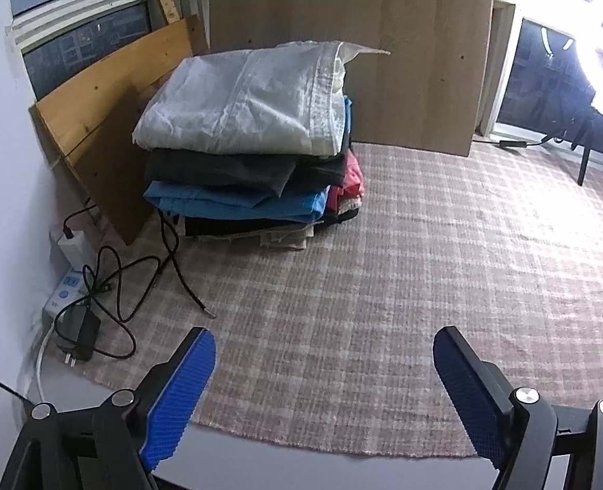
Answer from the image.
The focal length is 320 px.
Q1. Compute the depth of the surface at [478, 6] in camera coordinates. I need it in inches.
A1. Approximately 15.8 in.

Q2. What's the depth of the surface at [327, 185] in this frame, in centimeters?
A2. Approximately 34.8 cm.

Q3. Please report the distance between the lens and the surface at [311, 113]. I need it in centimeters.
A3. Approximately 34.0 cm.

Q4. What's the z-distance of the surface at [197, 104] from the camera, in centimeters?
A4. Approximately 35.6 cm.

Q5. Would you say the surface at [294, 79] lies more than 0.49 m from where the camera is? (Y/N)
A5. N.

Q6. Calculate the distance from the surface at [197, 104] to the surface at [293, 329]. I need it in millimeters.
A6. Approximately 295 mm.

